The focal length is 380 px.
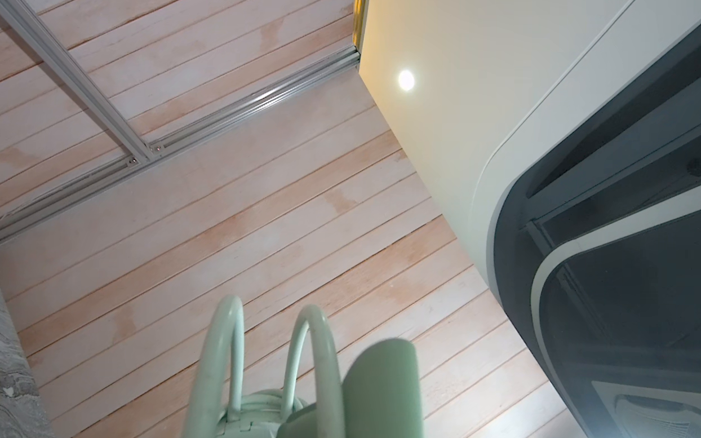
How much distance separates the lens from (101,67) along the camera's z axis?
27.04 inches

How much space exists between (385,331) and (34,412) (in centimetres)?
70.1

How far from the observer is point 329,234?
90.8 cm

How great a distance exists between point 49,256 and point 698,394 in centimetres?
274.7

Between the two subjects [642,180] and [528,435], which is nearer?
[528,435]

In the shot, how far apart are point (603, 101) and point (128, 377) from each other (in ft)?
6.416

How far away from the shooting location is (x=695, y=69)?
5.931 ft

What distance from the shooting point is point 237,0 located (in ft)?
2.440

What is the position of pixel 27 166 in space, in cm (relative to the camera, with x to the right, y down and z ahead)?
(-64.4, -9.7, 75.1)

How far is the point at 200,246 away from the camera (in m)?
0.869

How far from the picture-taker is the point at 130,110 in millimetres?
792

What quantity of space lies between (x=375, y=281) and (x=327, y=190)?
0.236 meters

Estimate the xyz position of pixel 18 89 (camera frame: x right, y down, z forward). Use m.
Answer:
(-0.549, -0.198, 0.633)

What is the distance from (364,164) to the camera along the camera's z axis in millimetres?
965

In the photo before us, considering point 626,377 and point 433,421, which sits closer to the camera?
point 433,421

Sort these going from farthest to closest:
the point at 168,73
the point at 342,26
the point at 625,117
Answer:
the point at 625,117, the point at 342,26, the point at 168,73

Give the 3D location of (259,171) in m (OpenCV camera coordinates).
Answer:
(-0.223, -0.105, 0.932)

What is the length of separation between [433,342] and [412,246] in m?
0.216

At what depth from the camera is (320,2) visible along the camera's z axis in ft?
2.809

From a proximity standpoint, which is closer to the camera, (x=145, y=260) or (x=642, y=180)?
(x=145, y=260)

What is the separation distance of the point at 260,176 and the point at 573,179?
7.627 feet

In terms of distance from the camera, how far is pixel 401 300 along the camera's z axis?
0.879 meters

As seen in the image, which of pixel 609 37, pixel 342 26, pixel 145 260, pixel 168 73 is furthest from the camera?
pixel 609 37
